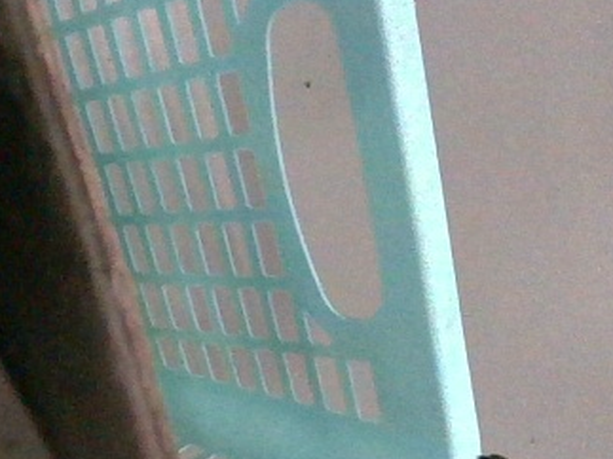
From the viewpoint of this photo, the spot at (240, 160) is 277 millimetres away.
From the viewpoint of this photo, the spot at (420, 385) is 265 millimetres away.
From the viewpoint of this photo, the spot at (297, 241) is 276 millimetres away.
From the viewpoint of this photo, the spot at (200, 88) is 276 millimetres away.
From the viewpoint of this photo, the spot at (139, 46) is 284 millimetres away.
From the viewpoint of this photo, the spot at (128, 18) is 283 millimetres away.
